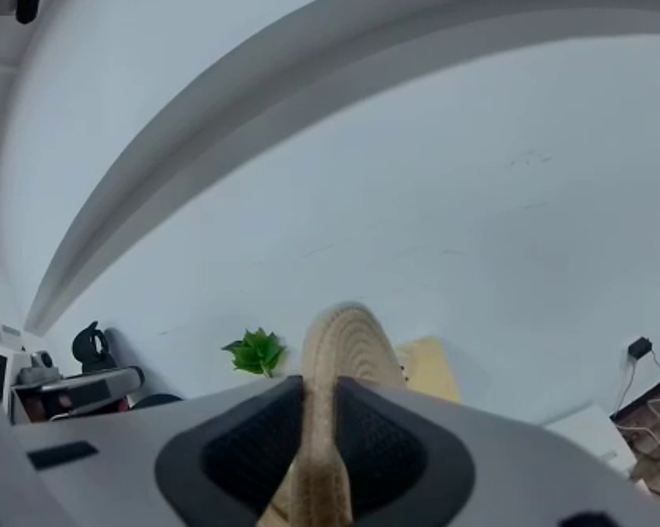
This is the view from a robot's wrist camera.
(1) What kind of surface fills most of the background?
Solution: A plain, pale surface with a few faint marks fills most of the background.
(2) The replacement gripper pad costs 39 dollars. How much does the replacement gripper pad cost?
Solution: The replacement gripper pad costs 39 dollars.
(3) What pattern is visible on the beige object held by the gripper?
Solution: Curved, concentric ridges
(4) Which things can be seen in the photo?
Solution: A gripper, a beige ridged object, green leaves, a yellow item, a black plug with a cable, and some dark and silver equipment
(5) Is the point at (453,336) further back in the scene than the point at (327,395)?
Solution: yes
